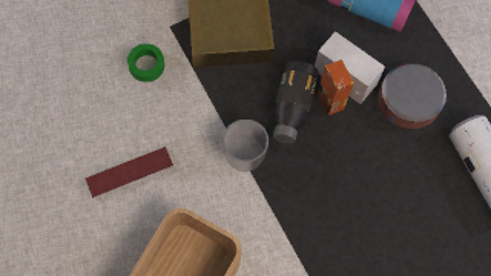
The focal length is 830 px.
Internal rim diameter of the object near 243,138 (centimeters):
5.3 cm
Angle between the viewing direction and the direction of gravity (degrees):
21 deg
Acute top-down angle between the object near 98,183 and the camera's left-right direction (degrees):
24 deg
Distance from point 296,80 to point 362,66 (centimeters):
8.8 cm
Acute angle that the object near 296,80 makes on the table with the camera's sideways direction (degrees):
76 deg
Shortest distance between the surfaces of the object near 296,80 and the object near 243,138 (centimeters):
1.2 cm
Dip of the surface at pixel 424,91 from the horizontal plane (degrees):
0 deg
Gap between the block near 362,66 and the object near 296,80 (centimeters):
1.0 cm
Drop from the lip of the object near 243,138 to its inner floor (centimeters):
4.4 cm
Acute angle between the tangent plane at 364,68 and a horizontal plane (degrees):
0 deg
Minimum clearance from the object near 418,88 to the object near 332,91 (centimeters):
4.8 cm
